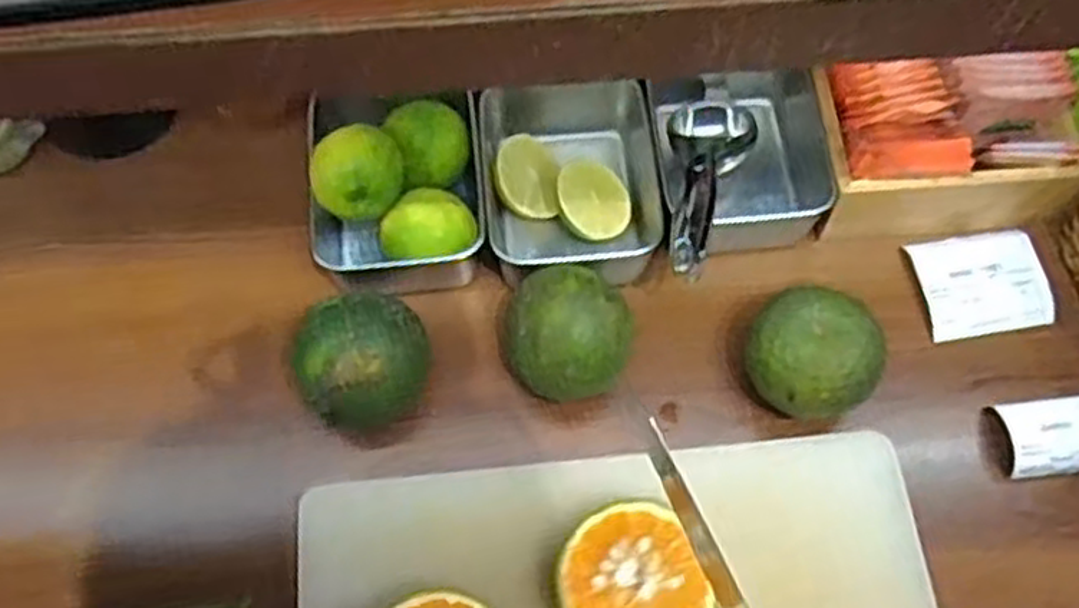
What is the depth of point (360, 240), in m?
0.550
